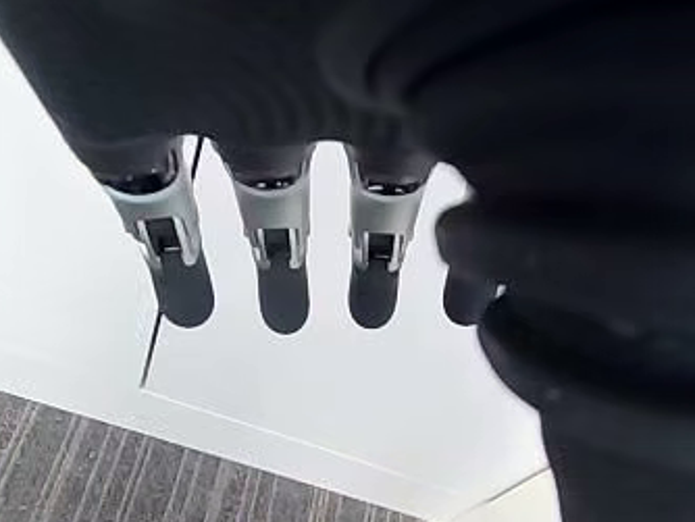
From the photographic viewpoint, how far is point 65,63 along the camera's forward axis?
0.09 m

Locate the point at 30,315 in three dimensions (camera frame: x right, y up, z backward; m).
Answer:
(-0.292, -0.052, -0.604)

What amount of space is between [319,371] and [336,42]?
20.71 inches

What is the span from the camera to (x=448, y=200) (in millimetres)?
344

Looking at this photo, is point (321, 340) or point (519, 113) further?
point (321, 340)

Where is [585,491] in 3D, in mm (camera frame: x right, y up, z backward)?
(32, -30, -79)

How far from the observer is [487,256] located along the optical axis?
0.255 feet

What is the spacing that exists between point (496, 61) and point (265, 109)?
0.112ft

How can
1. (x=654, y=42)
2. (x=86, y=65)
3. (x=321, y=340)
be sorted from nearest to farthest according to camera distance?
(x=654, y=42)
(x=86, y=65)
(x=321, y=340)

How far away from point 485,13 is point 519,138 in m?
0.01

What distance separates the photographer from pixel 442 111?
0.229 feet

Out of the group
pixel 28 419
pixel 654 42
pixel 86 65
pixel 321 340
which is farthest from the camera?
pixel 28 419

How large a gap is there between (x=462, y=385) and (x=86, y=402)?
16.73 inches

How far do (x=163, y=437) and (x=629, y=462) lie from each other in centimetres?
73.7

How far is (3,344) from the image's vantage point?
25.58 inches

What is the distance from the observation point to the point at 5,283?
1.897 ft

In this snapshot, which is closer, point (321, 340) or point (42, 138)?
point (42, 138)

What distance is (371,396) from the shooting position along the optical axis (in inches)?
23.42

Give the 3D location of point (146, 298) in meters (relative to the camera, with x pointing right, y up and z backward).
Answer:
(-0.171, -0.033, -0.556)

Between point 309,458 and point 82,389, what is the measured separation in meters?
0.26

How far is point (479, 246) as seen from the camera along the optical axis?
79 mm

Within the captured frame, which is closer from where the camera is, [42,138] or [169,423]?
[42,138]

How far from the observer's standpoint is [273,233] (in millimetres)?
186
